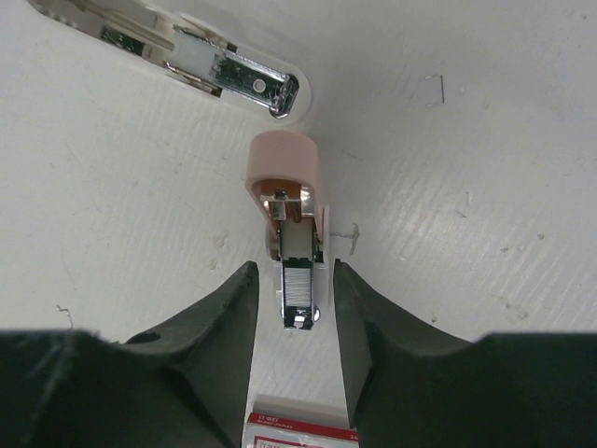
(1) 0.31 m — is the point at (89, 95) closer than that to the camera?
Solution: Yes
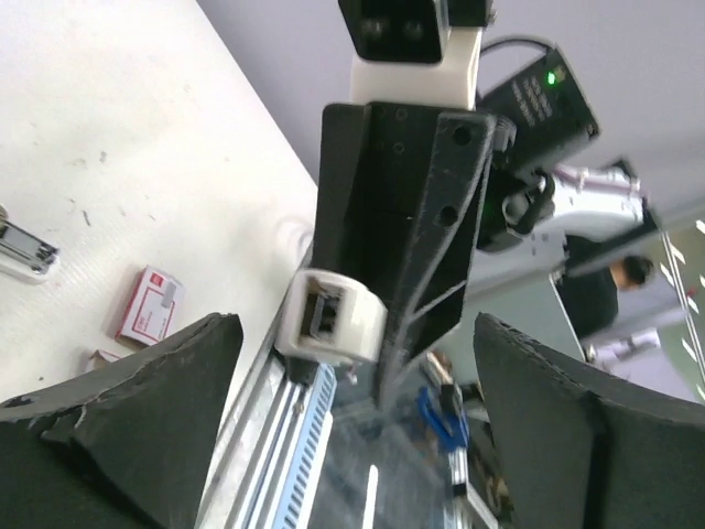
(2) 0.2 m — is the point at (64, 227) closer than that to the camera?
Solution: No
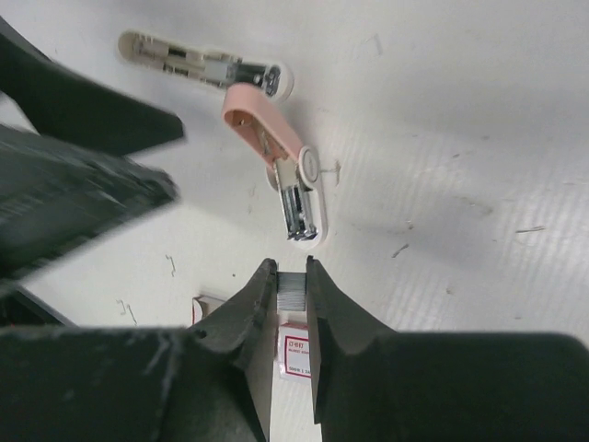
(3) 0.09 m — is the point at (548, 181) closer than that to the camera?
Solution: No
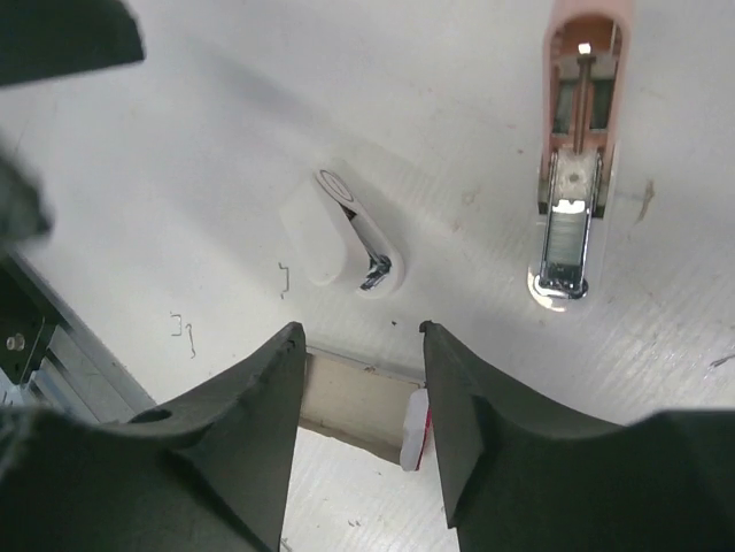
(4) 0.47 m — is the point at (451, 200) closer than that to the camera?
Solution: Yes
